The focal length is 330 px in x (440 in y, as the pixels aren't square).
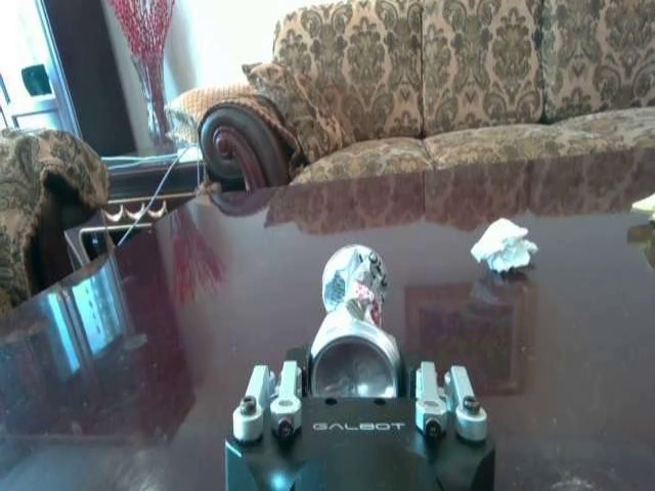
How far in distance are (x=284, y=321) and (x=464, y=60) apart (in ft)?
5.156

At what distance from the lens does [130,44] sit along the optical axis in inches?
77.36

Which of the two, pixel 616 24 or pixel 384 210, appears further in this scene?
pixel 616 24

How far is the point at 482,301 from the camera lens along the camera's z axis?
322mm

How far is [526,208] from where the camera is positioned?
0.511 m

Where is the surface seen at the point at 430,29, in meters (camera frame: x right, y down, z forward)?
(0.473, -0.791, 1.587)

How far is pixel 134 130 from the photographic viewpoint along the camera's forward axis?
7.653 feet

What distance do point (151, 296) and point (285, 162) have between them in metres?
0.936

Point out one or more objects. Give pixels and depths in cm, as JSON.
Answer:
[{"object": "table", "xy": [573, 338], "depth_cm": 26.5}]

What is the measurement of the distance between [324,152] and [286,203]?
2.397 feet

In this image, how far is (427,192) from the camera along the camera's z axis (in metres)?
0.638

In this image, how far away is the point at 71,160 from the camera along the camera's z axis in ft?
2.899

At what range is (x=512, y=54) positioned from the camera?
4.971 ft

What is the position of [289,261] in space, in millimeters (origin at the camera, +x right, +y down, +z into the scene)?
(-56, 11, 445)

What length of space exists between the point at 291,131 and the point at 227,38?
106.3 centimetres

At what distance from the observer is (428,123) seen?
1598mm

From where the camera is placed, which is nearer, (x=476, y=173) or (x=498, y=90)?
(x=476, y=173)
